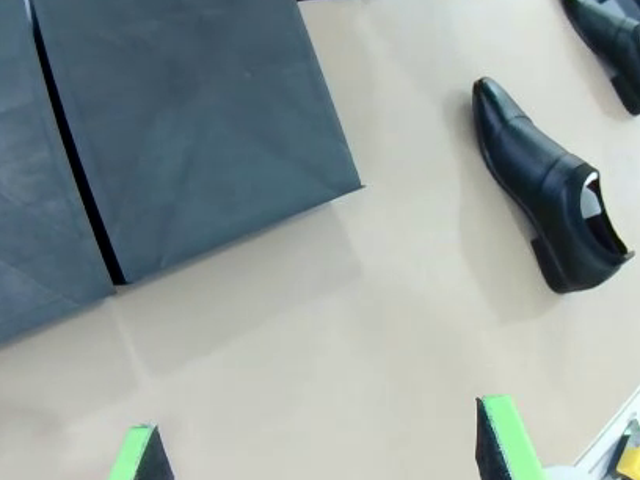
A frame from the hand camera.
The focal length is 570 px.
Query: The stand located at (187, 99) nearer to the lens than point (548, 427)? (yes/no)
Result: yes
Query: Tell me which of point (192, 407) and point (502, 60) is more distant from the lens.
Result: point (502, 60)
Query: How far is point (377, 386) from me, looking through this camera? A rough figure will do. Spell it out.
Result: forty-nine centimetres
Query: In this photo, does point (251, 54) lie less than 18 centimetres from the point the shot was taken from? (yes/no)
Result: no
